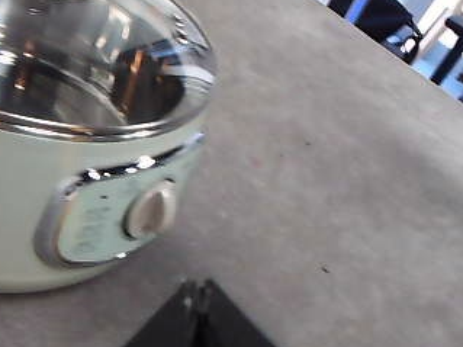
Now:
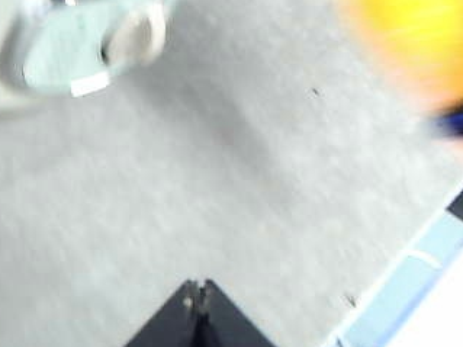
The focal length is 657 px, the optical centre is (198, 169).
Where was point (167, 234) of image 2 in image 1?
out of view
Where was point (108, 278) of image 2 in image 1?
out of view
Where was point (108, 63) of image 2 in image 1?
[130, 238]
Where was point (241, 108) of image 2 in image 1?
[256, 286]
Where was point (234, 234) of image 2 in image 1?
out of view
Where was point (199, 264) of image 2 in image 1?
out of view
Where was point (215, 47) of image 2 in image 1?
[227, 236]
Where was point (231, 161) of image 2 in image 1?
hidden
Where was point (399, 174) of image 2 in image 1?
[419, 343]
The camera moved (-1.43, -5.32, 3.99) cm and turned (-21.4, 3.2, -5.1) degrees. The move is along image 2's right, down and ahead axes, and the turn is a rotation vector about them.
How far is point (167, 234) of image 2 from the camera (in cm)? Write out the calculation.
Match in image 1: out of view, so can't triangulate
Estimated depth ≈ 37.5 cm
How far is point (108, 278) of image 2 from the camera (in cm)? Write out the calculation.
Match in image 1: out of view, so can't triangulate
Estimated depth ≈ 34.5 cm
